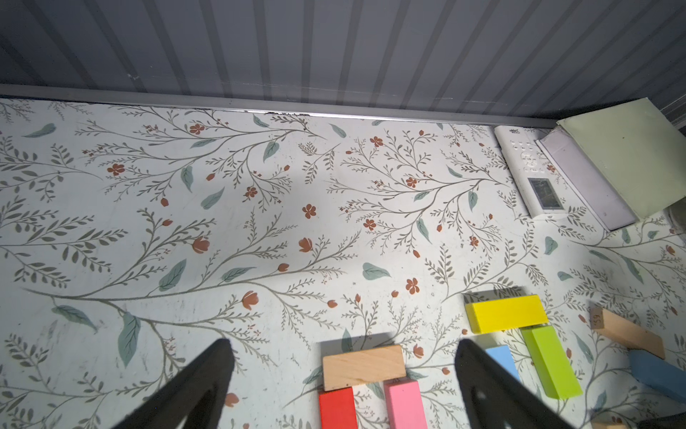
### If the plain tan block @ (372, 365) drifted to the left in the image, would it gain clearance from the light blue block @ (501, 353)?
yes

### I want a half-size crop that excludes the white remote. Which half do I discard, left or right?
right

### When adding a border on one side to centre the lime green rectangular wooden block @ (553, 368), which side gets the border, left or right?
right

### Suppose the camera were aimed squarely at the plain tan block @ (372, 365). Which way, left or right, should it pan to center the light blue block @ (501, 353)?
right

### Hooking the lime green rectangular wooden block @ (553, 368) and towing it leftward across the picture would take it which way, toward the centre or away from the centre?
toward the centre

